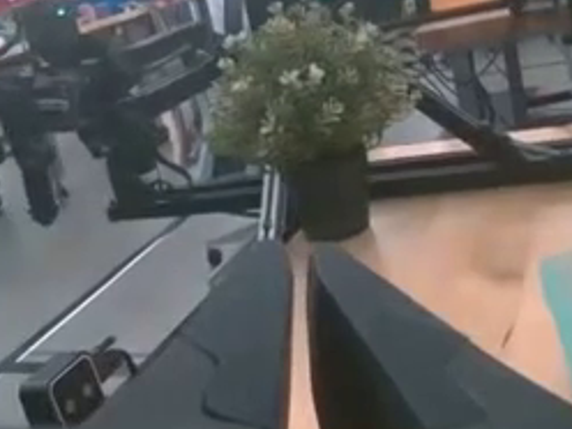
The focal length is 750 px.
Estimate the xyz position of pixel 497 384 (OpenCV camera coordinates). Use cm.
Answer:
(1.9, 1.5, 7.1)

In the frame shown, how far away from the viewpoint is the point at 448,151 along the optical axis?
2.758 feet

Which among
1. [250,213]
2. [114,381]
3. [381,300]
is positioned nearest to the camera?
[381,300]

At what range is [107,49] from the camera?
0.913 m

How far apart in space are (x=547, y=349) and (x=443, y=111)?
34.1cm

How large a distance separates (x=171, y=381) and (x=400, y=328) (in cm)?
2.6

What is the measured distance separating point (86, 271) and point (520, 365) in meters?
2.876

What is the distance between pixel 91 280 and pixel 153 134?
7.353 ft

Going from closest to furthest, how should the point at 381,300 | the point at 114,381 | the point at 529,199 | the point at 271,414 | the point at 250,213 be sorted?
the point at 271,414 < the point at 381,300 < the point at 114,381 < the point at 529,199 < the point at 250,213

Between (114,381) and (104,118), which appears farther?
(104,118)

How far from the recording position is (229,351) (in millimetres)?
74

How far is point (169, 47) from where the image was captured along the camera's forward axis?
100.4cm

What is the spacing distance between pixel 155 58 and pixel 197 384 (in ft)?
3.135

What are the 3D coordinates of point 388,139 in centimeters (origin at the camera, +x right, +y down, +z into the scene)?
(12.1, -9.1, 91.6)

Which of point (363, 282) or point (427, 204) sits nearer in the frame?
point (363, 282)

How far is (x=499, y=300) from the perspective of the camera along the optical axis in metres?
0.550

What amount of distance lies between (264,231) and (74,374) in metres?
0.326

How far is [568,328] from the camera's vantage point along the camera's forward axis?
0.494 metres

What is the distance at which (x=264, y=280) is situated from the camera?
9.3 centimetres

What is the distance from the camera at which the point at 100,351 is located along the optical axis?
513 mm

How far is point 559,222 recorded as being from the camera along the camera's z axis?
25.85 inches

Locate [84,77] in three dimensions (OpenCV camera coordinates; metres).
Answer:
(-0.242, -0.164, 0.876)

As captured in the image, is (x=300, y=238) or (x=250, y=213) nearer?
(x=300, y=238)
